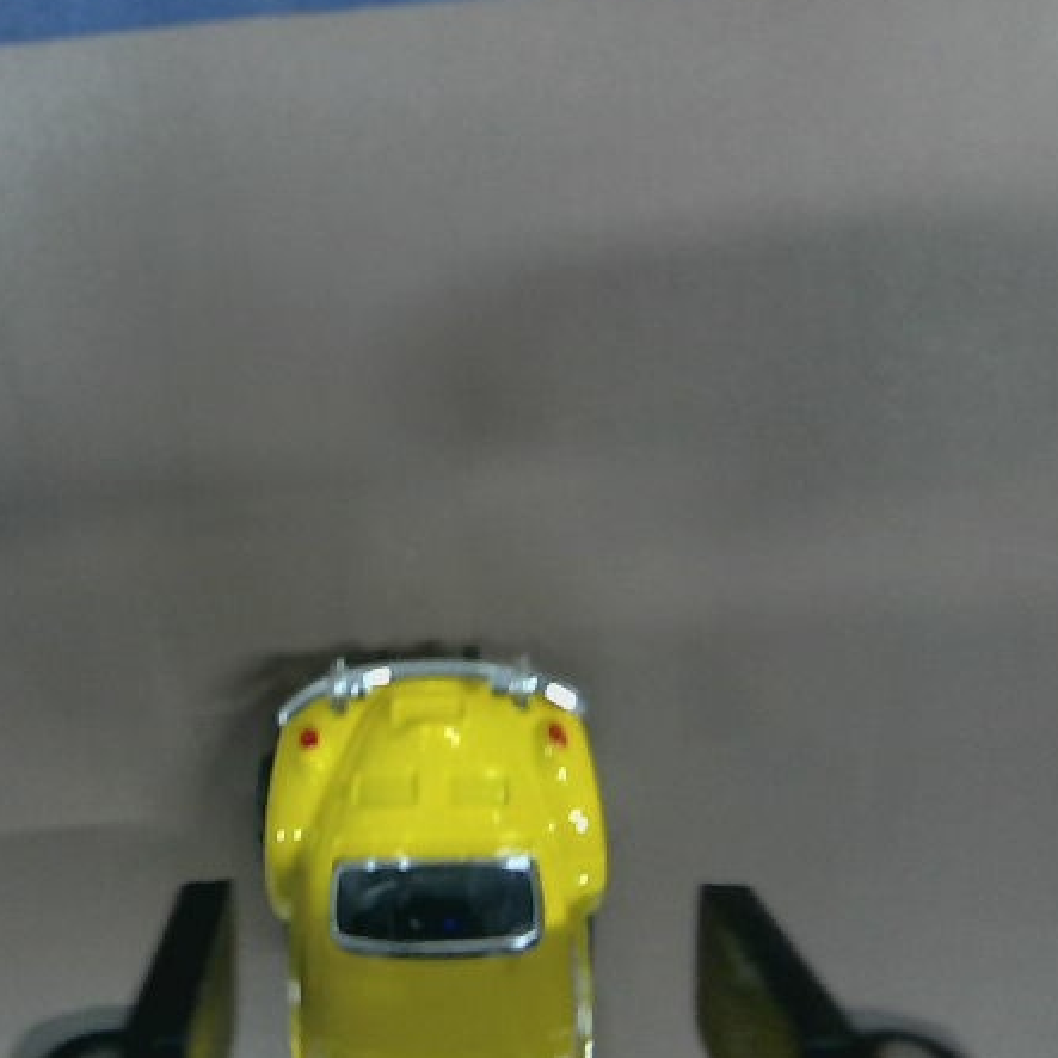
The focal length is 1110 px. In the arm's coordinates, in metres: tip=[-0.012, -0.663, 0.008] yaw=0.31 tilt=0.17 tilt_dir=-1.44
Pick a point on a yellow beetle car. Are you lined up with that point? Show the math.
Yellow beetle car: at (433, 834)
Where the gripper would land: (460, 938)
Error right in the image ≈ -0.004 m
Error up in the image ≈ 0.024 m
Image right, in the arm's axes = (cos(yaw), sin(yaw)) = (cos(0.31), sin(0.31)) = (0.952, 0.305)
Image up, in the arm's axes = (-sin(yaw), cos(yaw)) = (-0.305, 0.952)
Move = error right · image right + error up · image up = -0.004 · (0.952, 0.305) + 0.024 · (-0.305, 0.952) = (-0.011, 0.022) m
Target = tip + move = (-0.012, -0.663) + (-0.011, 0.022) = (-0.023, -0.641) m
Distance to move = √((-0.011)² + 0.022²) = 0.025 m
Lined up (within 0.02 m)? 0.025 ≥ 0.02, so no
